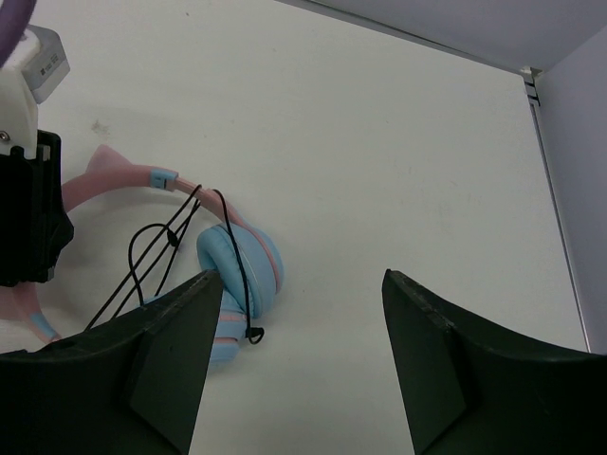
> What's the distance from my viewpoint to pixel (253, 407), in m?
0.339
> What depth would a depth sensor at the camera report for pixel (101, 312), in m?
0.327
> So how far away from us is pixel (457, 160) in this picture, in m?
0.526
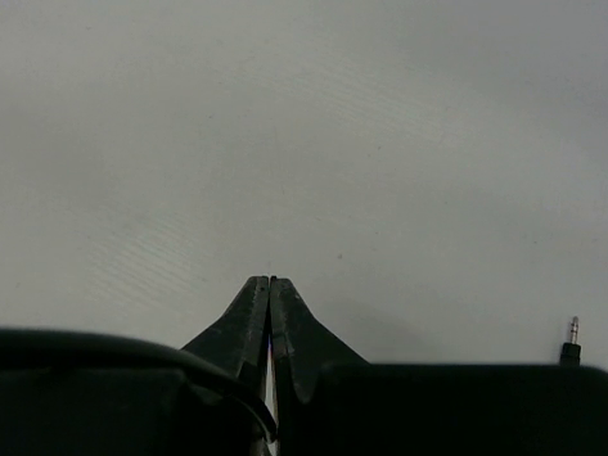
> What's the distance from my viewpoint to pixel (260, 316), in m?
0.111
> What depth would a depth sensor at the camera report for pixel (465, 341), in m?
0.272
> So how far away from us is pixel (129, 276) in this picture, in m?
0.273
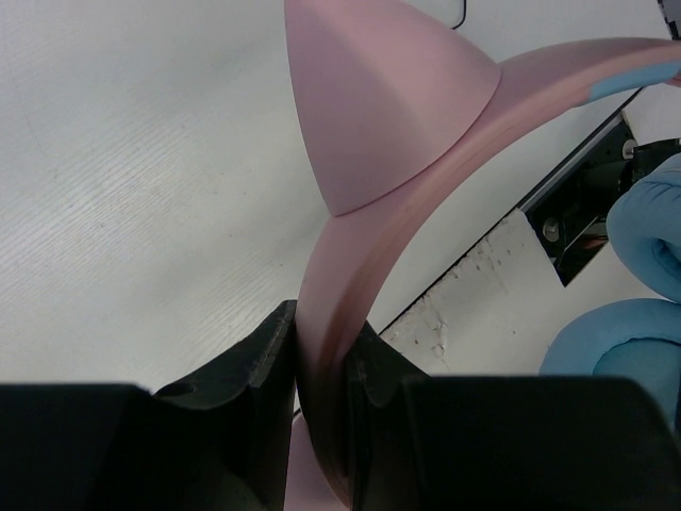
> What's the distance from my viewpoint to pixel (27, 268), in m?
0.320
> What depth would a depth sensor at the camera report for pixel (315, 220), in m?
0.400
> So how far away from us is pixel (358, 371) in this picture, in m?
0.084
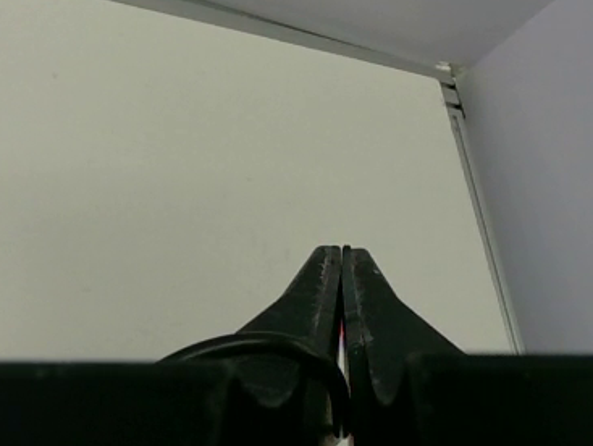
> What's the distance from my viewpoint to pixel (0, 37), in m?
0.503
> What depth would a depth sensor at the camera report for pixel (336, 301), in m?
0.108
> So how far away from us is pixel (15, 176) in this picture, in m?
0.469
